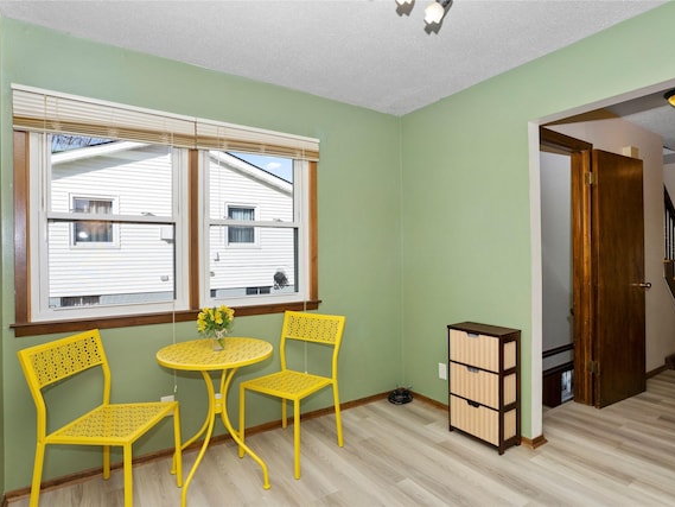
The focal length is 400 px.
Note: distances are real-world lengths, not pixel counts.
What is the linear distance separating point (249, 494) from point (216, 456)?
0.50 m

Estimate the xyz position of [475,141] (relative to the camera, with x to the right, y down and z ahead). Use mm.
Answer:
(1058, -858, 3055)

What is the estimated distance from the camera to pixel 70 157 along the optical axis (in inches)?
93.4

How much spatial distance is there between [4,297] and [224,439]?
1.60 metres

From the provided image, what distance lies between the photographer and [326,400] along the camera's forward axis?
3286 mm

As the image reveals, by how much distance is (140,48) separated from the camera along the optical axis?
2466mm

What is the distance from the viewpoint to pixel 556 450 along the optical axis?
2.65 metres

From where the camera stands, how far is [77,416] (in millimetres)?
2323

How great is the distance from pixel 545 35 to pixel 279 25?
1.55 metres

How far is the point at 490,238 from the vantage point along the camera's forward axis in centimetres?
296

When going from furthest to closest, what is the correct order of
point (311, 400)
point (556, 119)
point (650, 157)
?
point (650, 157) > point (311, 400) > point (556, 119)

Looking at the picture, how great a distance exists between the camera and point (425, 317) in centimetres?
352

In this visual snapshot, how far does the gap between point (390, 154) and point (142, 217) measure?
2195 millimetres

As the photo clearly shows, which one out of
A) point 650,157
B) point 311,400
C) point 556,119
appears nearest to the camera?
point 556,119

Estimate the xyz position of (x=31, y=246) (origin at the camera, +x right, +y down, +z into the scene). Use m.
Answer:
(-1.71, -0.04, 2.23)

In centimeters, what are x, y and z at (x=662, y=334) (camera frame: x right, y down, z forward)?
(352, 87, 430)

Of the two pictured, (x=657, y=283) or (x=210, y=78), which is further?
(x=657, y=283)

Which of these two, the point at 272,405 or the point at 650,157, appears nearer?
the point at 272,405

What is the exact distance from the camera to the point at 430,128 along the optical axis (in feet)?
11.3

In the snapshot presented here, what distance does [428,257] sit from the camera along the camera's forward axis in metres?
3.48

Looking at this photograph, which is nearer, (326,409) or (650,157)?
(326,409)

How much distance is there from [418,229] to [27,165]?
282 cm

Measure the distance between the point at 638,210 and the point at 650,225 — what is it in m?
0.61
